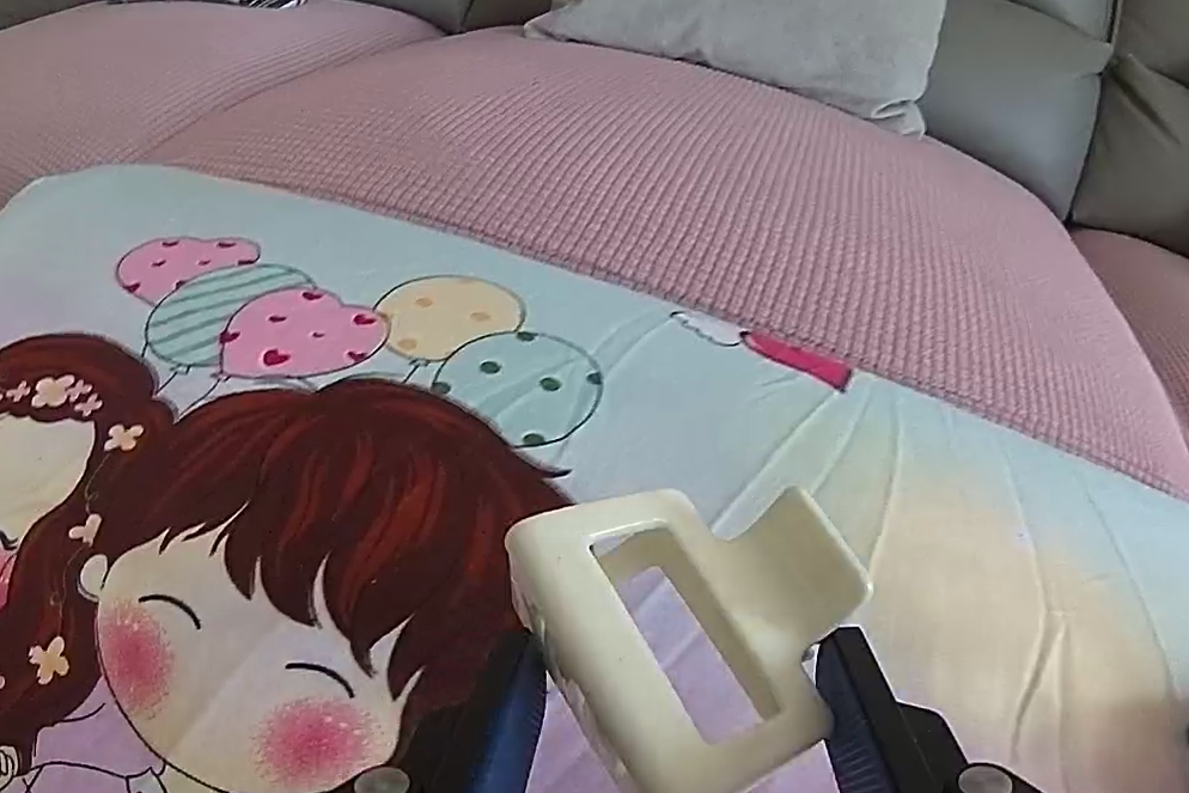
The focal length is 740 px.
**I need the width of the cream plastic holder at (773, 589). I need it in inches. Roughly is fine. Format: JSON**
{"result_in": 2}

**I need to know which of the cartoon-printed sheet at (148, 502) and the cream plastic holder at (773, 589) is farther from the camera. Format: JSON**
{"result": "cartoon-printed sheet"}

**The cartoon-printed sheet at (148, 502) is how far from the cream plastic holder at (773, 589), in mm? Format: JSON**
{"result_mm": 178}

